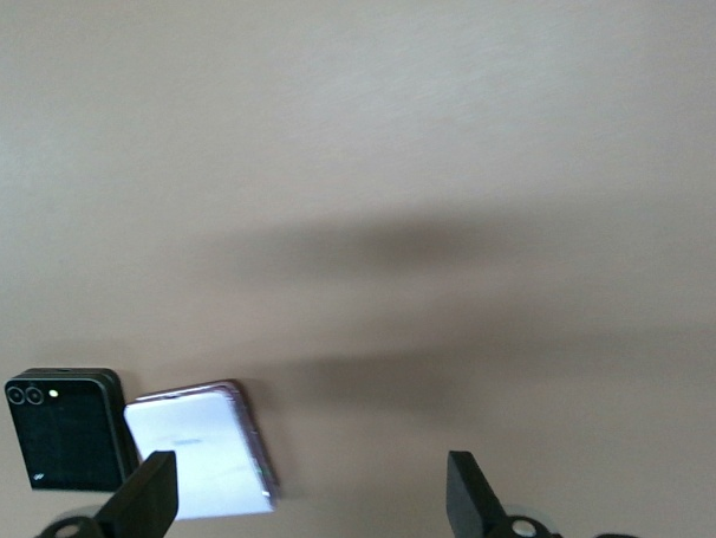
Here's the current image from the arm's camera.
Which side of the small black phone at column 66, row 428, right or left as the camera sees it, would you poke so that it slides closer to the lavender-white phone at column 200, row 447?
[A] left
[B] right
Answer:
[A] left
Judging by the camera image, is 'the gripper is not to the right of the lavender-white phone at column 200, row 447' false or true?
[A] true
[B] false
Answer:
[B] false
If a tag for the gripper must sit beside it facing the small black phone at column 66, row 428, should it go on the gripper's right or left side?
[A] right
[B] left
Answer:
[B] left
